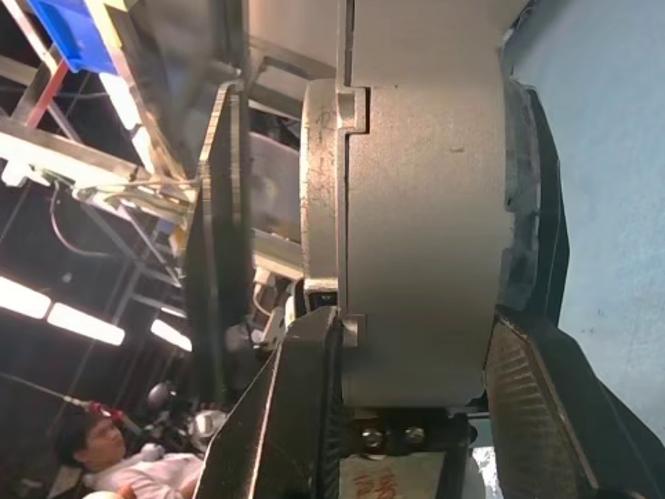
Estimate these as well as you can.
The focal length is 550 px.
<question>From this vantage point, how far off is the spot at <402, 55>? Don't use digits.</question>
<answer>Nine centimetres.</answer>
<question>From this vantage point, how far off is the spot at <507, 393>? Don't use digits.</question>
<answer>Eight centimetres.</answer>
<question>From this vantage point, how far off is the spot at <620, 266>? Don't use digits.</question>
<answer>Twenty-nine centimetres.</answer>
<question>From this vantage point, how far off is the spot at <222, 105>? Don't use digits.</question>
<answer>Eleven centimetres.</answer>
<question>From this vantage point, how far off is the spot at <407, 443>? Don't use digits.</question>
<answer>Eleven centimetres.</answer>
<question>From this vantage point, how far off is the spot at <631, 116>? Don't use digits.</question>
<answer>Thirty-three centimetres.</answer>
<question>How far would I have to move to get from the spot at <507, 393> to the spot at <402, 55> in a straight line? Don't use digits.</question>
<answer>Six centimetres.</answer>
